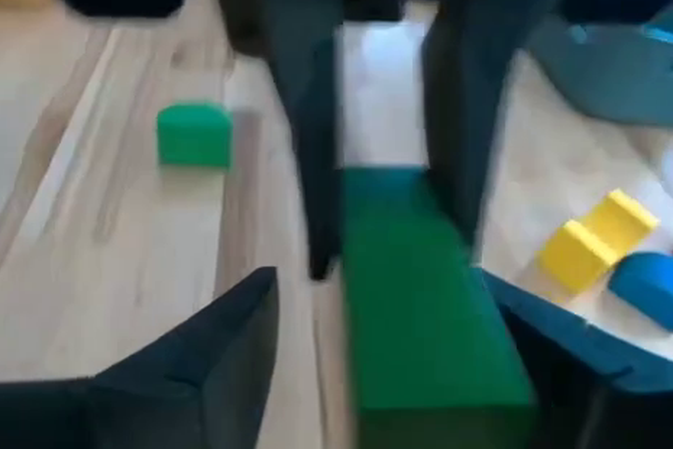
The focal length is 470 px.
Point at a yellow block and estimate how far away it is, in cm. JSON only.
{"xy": [578, 257], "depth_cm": 24.1}
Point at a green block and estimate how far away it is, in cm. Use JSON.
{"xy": [443, 387], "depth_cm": 6.4}
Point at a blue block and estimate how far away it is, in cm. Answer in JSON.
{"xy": [653, 278], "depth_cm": 24.4}
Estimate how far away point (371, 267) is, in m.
0.087
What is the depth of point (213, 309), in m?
0.083
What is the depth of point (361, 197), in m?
0.108
